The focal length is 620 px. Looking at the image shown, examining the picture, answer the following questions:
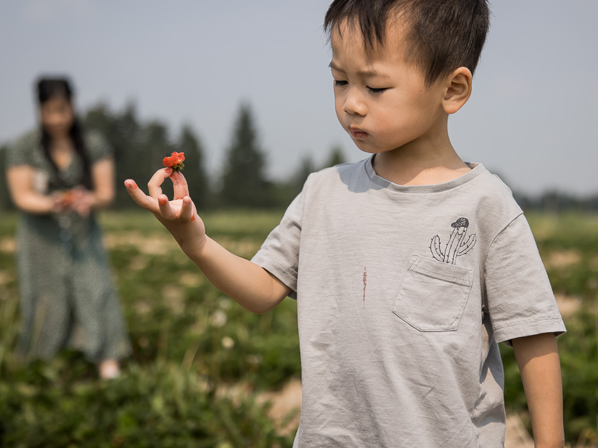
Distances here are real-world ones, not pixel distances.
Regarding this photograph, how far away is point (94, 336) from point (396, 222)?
3320mm

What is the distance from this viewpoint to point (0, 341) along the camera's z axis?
4613 mm

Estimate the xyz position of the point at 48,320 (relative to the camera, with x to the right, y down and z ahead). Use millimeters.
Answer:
(-1692, 650, 4259)

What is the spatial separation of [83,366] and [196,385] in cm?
100

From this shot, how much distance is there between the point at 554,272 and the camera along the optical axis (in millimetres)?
7685

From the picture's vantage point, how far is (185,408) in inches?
120

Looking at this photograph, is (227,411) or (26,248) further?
(26,248)

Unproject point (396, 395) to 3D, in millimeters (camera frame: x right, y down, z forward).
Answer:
(198, 349, 1255)

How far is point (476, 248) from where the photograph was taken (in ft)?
4.21

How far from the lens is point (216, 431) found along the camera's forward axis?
2.89 metres

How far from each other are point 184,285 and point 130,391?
4530 mm

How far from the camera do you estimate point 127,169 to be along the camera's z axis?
149ft

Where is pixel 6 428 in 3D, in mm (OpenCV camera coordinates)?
(-1448, 1011, 3141)

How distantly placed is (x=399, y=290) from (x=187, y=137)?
122 feet

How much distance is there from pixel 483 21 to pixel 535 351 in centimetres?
72

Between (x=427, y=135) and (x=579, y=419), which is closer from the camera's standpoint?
(x=427, y=135)

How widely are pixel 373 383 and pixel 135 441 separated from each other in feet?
6.21

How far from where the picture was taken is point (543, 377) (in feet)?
4.19

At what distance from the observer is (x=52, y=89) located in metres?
4.18

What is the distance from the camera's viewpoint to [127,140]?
46869 mm

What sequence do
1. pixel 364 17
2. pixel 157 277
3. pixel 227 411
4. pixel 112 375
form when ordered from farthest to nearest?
pixel 157 277
pixel 112 375
pixel 227 411
pixel 364 17

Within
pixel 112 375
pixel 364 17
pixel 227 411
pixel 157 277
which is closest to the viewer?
pixel 364 17

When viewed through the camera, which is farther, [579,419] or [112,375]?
[112,375]
